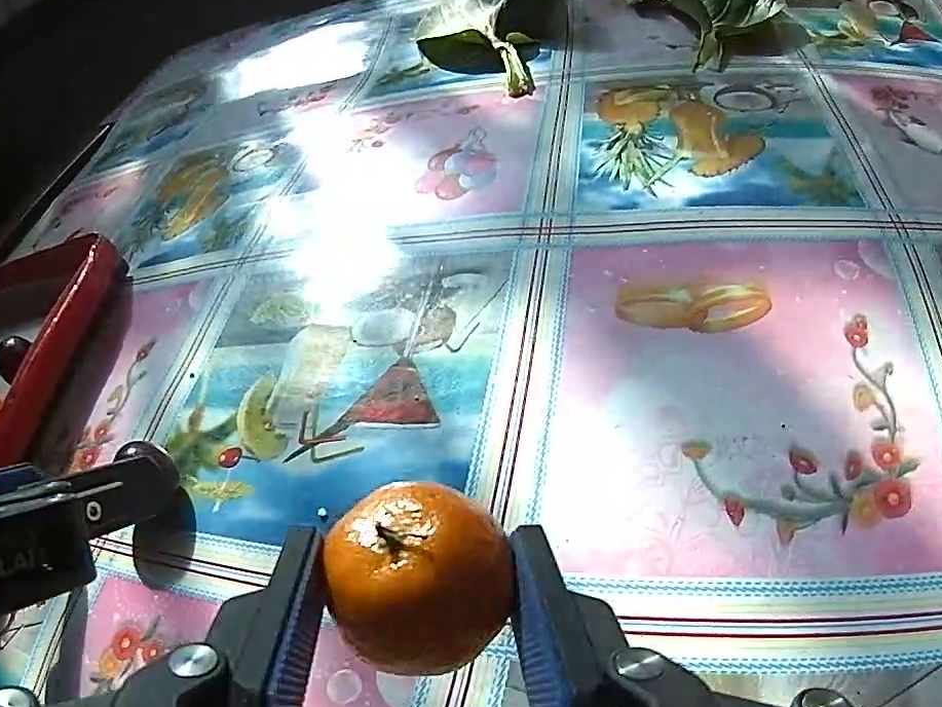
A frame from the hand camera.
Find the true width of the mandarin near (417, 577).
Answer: The mandarin near (417, 577): about 35 mm.
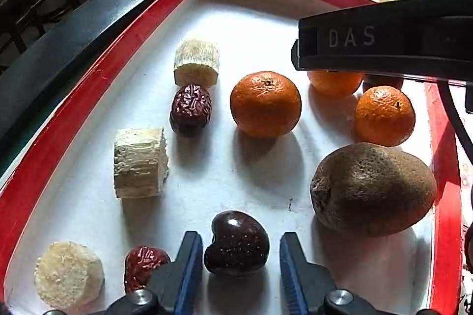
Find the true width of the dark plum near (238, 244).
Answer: The dark plum near (238, 244): about 22 mm.
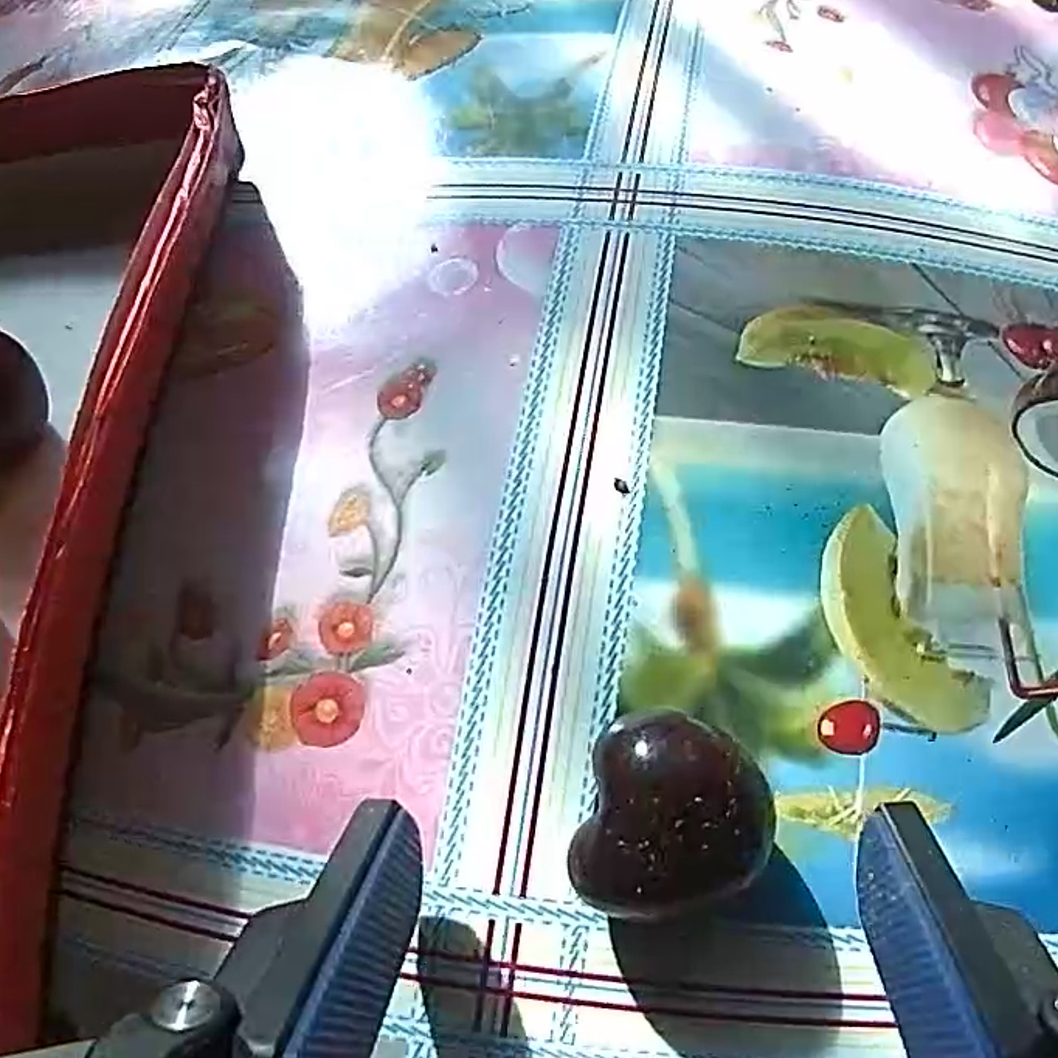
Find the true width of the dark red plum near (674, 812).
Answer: The dark red plum near (674, 812): about 23 mm.
